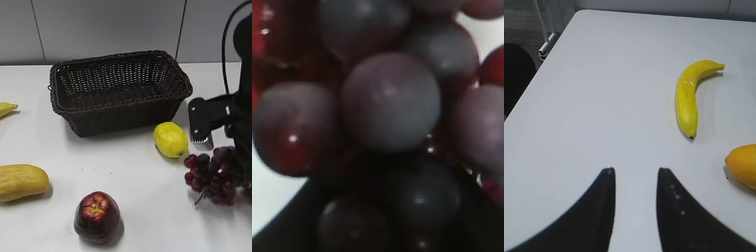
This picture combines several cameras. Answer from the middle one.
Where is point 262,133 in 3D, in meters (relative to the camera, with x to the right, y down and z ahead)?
(-0.023, 0.001, 0.084)

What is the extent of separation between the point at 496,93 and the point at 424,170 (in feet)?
0.075

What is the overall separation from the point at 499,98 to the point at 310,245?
0.159ft

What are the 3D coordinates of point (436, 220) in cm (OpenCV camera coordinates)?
(1.2, 2.0, 8.7)

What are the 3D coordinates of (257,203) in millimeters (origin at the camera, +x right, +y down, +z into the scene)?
(-69, 44, 241)

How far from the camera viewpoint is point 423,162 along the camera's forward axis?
9.2 cm

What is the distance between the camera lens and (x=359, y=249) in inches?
3.32

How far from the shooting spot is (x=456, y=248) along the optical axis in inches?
3.47

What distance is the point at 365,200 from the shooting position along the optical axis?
3.54 inches

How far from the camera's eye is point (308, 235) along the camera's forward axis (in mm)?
82

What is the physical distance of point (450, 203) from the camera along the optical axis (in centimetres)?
9.1

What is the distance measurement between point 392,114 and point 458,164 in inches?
1.28

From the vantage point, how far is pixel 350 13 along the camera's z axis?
3.38 inches

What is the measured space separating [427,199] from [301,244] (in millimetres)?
27

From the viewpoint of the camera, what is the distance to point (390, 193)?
0.090 m

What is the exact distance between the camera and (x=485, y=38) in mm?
183
